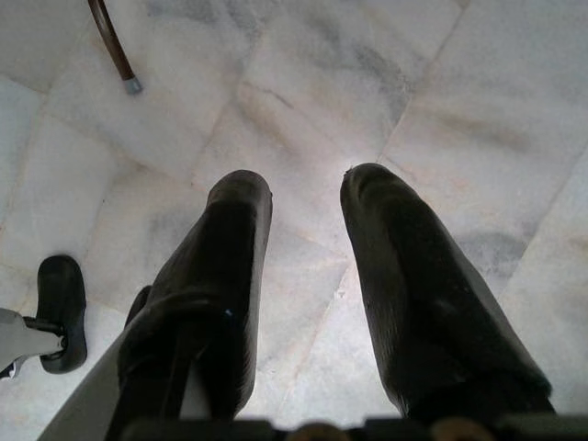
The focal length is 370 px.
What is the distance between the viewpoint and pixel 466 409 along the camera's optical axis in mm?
70

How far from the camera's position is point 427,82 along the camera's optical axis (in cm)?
66.7

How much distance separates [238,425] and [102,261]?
657 mm

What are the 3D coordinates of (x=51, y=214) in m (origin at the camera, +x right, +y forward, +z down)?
(-0.406, 0.627, -0.003)

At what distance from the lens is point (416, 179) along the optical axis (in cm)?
66.6

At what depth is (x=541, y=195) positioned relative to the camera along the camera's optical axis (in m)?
0.685

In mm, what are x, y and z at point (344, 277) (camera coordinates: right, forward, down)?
(91, 663, 108)

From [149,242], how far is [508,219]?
2.101ft

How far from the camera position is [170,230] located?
0.636 meters

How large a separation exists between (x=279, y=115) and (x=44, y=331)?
507 mm

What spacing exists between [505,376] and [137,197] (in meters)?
0.644

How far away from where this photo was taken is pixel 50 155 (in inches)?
24.64

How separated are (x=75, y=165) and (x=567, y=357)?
3.092 ft

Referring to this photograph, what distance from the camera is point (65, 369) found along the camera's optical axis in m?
0.621

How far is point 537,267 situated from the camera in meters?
0.686

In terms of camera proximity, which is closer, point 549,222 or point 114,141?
point 114,141

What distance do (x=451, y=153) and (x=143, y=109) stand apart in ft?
1.783

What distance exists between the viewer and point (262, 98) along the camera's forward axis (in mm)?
647

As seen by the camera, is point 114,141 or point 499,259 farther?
point 499,259

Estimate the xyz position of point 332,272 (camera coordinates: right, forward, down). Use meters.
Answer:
(0.068, 0.662, 0.099)

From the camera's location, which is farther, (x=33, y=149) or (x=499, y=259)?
(x=499, y=259)
